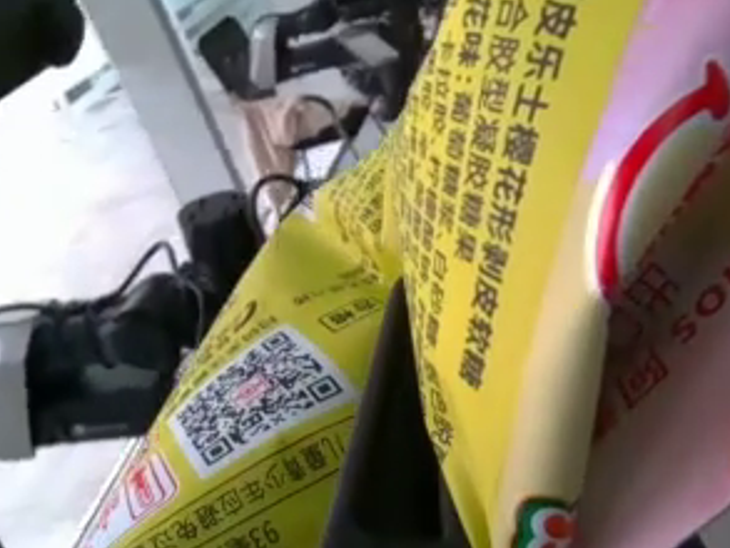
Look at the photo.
How far back from pixel (275, 312) is pixel (38, 352) along the optical axis? 0.614 m.
Depth to pixel (317, 469), please. 0.099 m.
How far away does pixel (429, 519) sit from the point where this was shot? 0.076 m.
Range to pixel (100, 417)? 0.743 m.
Estimate how far from the lens pixel (16, 335) is. 0.729 m.
